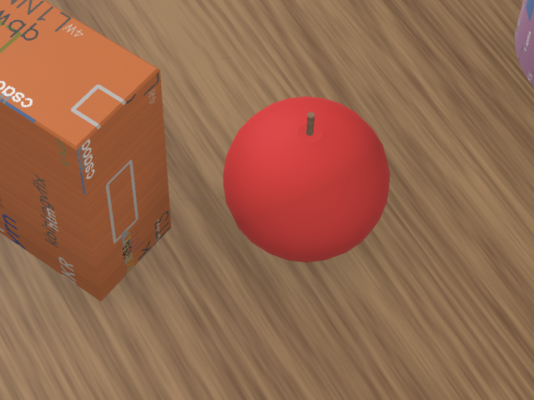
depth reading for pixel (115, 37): 56.7 centimetres
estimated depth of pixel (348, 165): 46.8 centimetres
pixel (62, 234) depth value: 47.2 centimetres
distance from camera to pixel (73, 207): 45.0 centimetres
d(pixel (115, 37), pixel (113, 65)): 13.4 centimetres
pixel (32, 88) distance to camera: 43.0 centimetres
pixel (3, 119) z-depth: 43.6 centimetres
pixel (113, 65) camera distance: 43.6 centimetres
